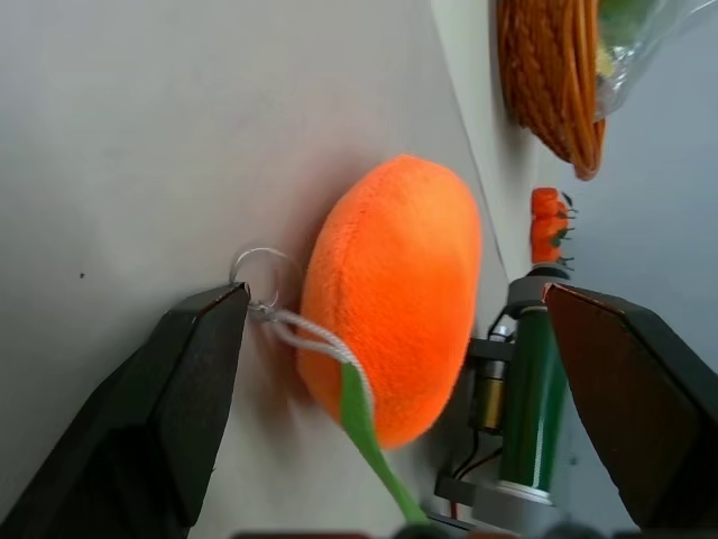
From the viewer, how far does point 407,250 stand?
0.111 meters

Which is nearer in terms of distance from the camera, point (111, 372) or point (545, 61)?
point (111, 372)

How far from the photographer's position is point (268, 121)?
106 mm

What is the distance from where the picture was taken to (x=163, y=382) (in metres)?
0.061

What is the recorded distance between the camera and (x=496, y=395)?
239 mm

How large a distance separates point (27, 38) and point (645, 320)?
10.4 cm

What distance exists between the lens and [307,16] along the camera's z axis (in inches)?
4.63

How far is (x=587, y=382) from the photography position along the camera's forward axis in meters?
0.086

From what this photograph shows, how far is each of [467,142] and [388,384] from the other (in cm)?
19.2

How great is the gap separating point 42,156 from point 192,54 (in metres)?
0.037

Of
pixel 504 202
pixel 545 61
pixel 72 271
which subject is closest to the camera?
pixel 72 271

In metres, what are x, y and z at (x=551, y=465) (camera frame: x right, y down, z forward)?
(0.083, 0.083, 0.190)

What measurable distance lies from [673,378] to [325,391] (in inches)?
2.69

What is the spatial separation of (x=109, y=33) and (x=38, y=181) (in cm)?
2.8

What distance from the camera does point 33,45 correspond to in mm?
62

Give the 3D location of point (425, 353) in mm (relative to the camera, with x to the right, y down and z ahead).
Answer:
(17, 21, 115)

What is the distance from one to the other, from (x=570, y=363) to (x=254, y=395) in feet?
0.235

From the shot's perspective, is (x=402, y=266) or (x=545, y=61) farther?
(x=545, y=61)

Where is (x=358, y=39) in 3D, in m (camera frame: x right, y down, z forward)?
(-0.001, -0.075, 0.140)

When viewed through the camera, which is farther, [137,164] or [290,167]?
[290,167]

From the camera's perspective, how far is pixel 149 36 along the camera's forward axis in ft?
0.255

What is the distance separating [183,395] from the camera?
0.065 metres

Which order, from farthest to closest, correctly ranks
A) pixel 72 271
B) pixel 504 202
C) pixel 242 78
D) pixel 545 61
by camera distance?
1. pixel 504 202
2. pixel 545 61
3. pixel 242 78
4. pixel 72 271
